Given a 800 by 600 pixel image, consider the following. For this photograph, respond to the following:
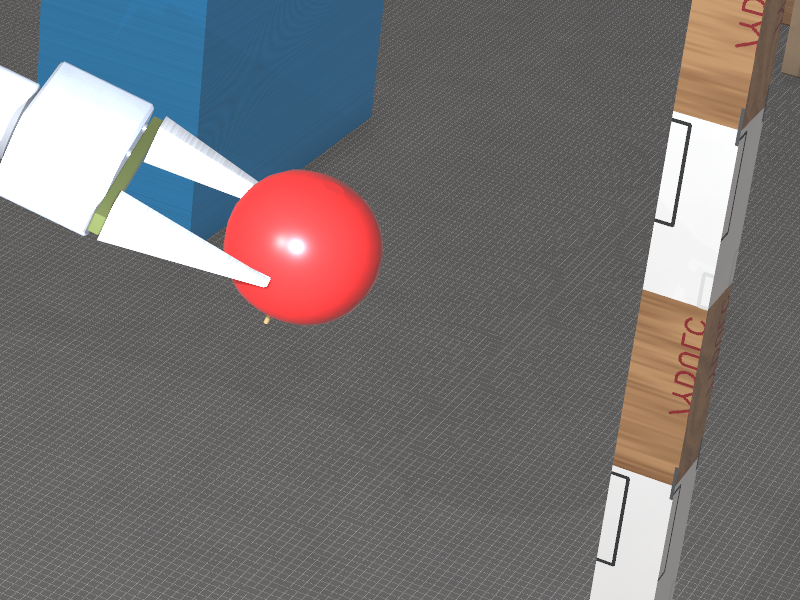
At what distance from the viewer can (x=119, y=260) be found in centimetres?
318.0

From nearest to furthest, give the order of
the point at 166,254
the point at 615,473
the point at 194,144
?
the point at 166,254, the point at 194,144, the point at 615,473

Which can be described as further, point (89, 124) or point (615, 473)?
point (615, 473)

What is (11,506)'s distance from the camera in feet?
8.832

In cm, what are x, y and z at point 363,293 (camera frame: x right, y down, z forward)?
(-1.8, -0.3, 124.5)

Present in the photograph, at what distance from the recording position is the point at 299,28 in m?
3.304

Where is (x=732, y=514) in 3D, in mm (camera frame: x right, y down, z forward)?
(362, 233, 2823)

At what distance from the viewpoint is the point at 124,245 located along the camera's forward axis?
1205 mm

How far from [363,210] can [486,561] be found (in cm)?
149.2

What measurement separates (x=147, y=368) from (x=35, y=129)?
1.771 m

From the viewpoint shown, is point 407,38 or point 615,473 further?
point 407,38

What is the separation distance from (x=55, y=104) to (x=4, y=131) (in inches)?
1.10

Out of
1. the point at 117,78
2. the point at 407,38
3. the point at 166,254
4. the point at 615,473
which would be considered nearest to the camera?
the point at 166,254

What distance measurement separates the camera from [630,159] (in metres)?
3.587

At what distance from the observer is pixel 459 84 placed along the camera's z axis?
3749 mm

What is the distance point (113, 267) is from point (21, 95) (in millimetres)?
1941

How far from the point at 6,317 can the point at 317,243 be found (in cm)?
186.1

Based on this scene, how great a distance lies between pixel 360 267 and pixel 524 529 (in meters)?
1.553

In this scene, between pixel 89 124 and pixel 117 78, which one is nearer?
pixel 89 124

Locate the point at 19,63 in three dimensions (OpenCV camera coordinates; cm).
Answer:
(-53.6, -33.3, 365.3)

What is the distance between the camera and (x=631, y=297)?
3.235m

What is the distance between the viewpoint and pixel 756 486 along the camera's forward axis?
2878mm

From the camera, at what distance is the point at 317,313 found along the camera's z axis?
4.052 feet
